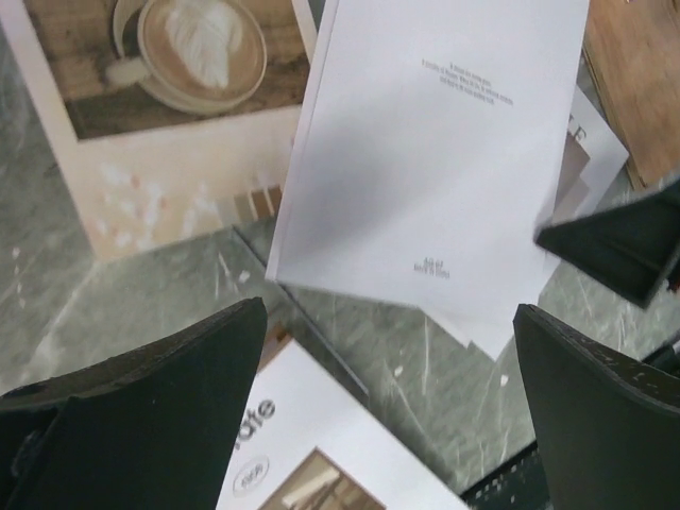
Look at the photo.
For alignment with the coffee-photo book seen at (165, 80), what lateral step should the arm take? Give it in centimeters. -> 12.4 centimeters to the left, approximately.
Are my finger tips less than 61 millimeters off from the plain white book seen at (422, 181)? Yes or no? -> no
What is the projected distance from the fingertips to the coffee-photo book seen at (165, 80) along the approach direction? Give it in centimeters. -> Roughly 14.4 centimeters.
